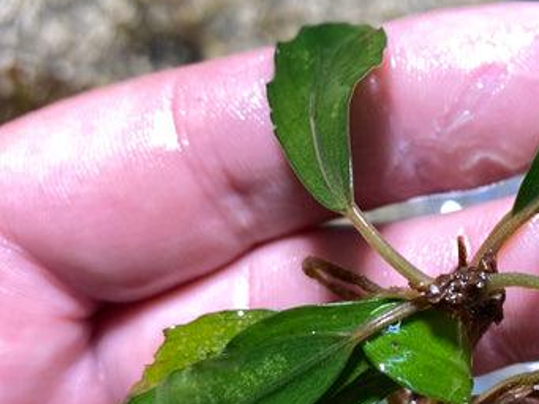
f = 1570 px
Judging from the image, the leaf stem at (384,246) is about 1.3cm long.
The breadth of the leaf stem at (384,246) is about 0.2cm.
